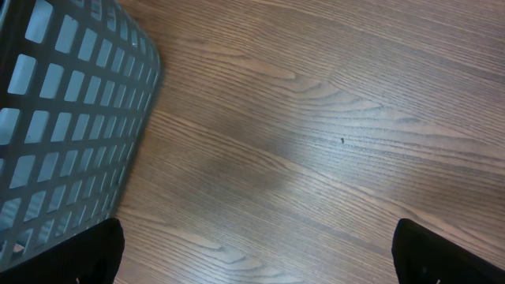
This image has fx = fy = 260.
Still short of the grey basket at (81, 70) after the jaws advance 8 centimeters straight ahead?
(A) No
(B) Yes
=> (B)
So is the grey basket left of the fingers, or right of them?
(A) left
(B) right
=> (A)
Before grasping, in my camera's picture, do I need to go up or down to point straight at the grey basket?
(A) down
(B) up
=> (B)
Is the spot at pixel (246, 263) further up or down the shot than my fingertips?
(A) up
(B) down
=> (B)
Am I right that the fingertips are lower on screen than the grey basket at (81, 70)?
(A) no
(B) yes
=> (B)
